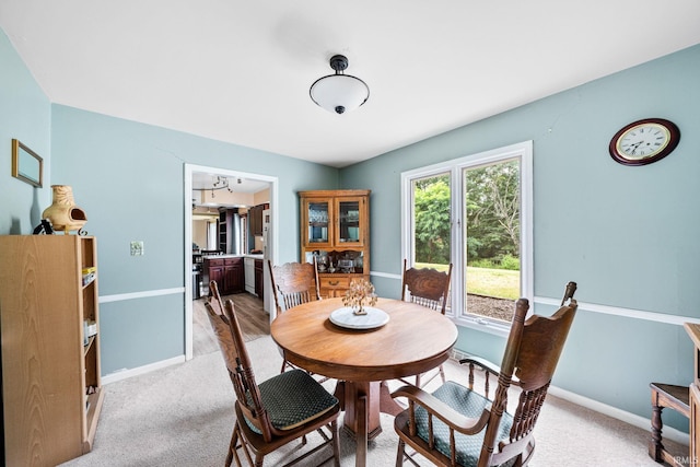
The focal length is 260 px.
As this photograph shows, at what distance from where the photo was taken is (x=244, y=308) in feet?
15.6

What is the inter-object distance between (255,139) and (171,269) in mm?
1693

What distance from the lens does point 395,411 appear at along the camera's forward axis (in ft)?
5.90

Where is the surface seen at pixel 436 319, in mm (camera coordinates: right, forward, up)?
(567, 1715, -564)

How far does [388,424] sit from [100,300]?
2.67 meters

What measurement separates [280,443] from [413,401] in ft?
1.99

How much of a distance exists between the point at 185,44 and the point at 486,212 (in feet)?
8.99

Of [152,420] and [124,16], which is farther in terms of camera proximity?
[152,420]

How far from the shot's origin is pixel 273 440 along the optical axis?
3.72ft

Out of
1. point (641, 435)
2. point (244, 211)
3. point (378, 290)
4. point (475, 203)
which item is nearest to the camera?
point (641, 435)

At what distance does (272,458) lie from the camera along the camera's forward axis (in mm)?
1551

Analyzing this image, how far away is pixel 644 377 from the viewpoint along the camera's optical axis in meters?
1.76

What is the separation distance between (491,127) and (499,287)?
1545 millimetres

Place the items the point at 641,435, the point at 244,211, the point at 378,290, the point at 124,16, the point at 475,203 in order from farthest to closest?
the point at 244,211 → the point at 378,290 → the point at 475,203 → the point at 641,435 → the point at 124,16

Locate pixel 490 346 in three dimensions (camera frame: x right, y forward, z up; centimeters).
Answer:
(135, 252, -108)

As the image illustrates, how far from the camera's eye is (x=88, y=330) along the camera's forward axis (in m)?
1.85

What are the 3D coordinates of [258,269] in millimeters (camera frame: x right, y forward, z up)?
(-1908, 5492, -754)

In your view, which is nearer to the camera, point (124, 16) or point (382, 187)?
point (124, 16)

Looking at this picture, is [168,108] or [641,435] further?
[168,108]

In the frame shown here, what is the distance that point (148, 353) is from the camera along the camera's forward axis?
2594 millimetres

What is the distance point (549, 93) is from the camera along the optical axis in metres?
2.12

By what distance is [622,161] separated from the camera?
182 centimetres

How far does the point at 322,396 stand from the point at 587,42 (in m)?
2.52
